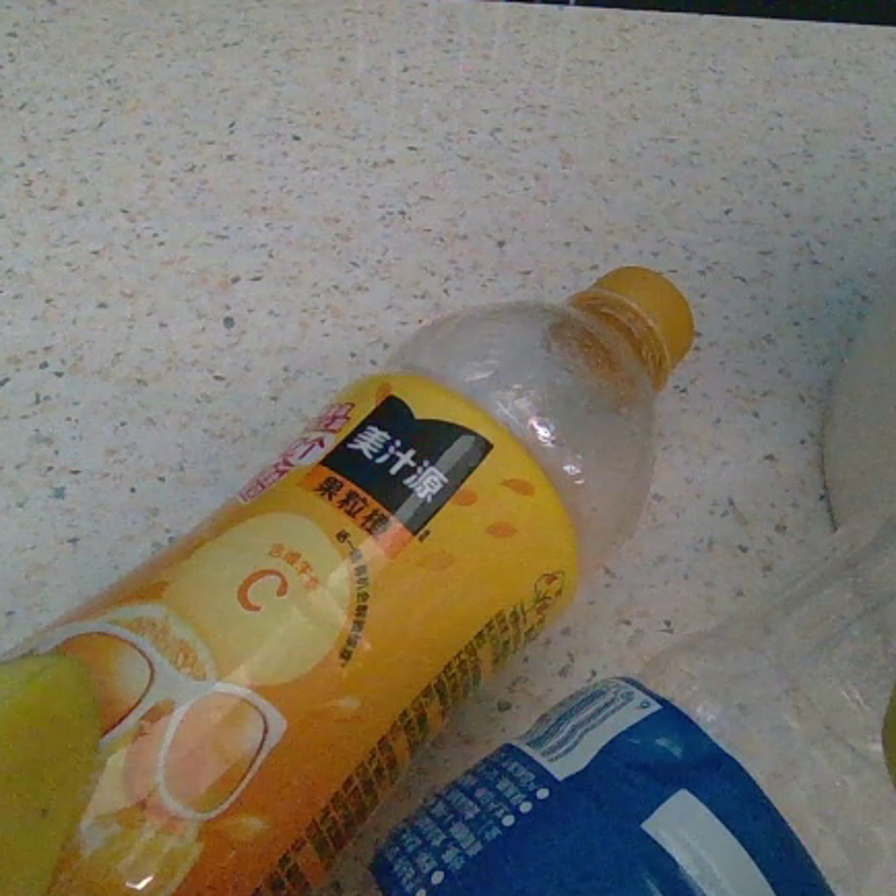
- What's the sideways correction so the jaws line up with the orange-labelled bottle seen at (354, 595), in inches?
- Left: 0.8 in
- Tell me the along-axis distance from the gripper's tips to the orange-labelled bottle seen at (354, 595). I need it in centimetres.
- 2.7 cm
